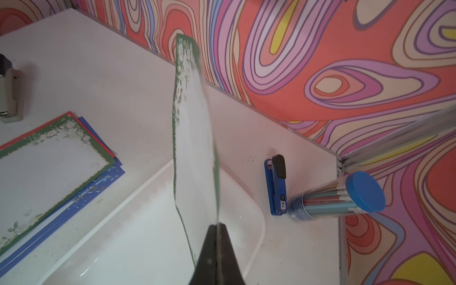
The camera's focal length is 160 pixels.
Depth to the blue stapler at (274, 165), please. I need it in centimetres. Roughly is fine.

46 centimetres

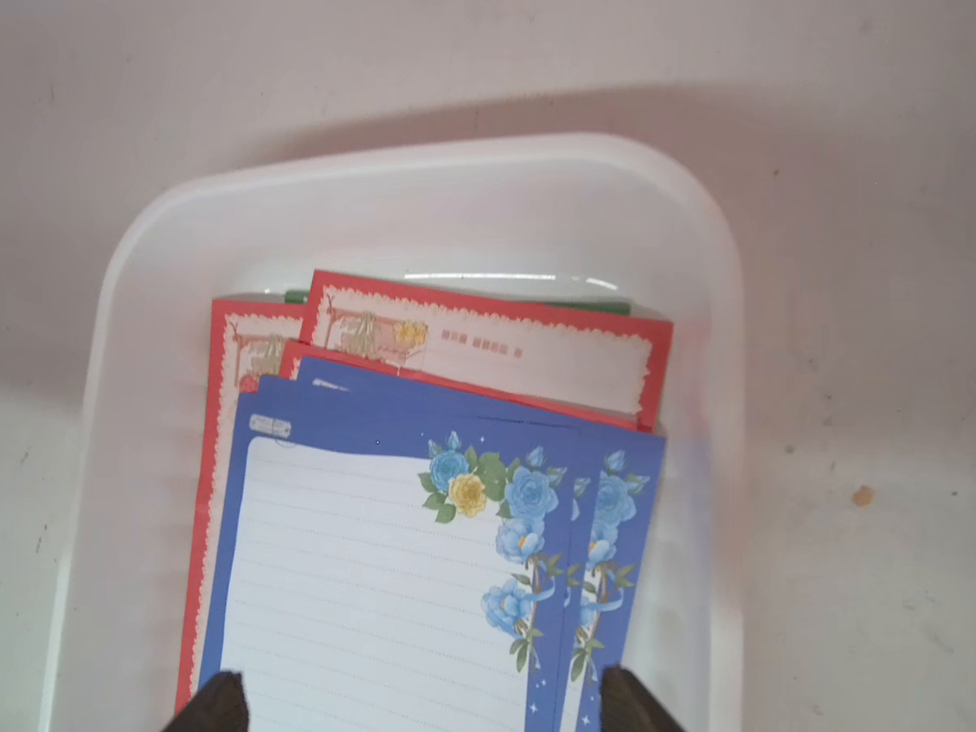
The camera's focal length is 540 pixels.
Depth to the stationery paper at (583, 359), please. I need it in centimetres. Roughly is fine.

23 centimetres

